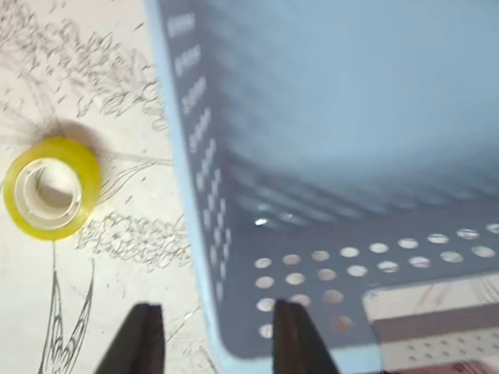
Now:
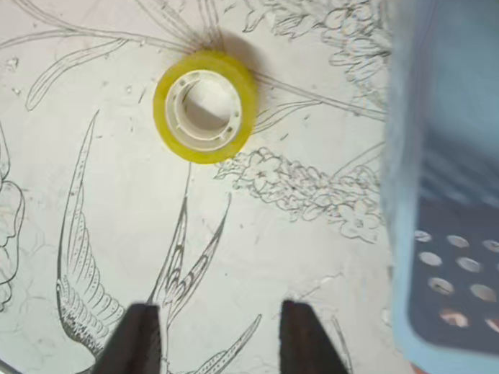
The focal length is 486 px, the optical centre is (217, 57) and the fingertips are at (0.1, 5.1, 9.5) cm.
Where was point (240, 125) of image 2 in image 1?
[82, 199]
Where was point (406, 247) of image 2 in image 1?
[205, 284]
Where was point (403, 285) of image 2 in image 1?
[211, 316]
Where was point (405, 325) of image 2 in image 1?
[220, 349]
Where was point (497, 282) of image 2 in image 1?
[310, 288]
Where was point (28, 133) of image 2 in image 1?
out of view
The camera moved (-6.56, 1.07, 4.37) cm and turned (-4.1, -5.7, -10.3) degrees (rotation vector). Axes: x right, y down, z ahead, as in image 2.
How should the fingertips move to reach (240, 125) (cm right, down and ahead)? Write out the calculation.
Same point in image 1: (82, 199)
Lens distortion: small
With the camera's turn undone = (82, 199) rotated by (4.1, 5.7, 10.3) degrees = (115, 138)
Parallax in x = 115 - 240 = -125 px
Pixels from centre = 115 - 217 = -102 px
Depth = (focal length * move right - pixels from centre * move ahead) / parallax = (486 * (-6.56) - (-102) * 4.37) / (-125) = (-3188.16 - (-445.74)) / (-125) = -2742.42 / (-125) = 21.9 cm
Right of the camera ~ 1.0 cm
Down from the camera ~ 2.8 cm
From the fingertips = (right, down, depth) - fingertips = (1.0, 2.8, 21.9) - (0.1, 5.1, 9.5) = (0.9, -2.3, 12.4) cm
Is that point where the fingertips would close? no
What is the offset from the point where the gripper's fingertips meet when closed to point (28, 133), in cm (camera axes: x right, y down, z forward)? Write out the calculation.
Same point in image 1: out of view, so can't triangulate
Depth by eye ~ 26.1 cm
Right of the camera ~ -10.2 cm
Down from the camera ~ 3.8 cm
From the fingertips = (right, down, depth) - fingertips = (-10.2, 3.8, 26.1) - (0.1, 5.1, 9.5) = (-10.3, -1.3, 16.6) cm
Is that point where the fingertips would close? no
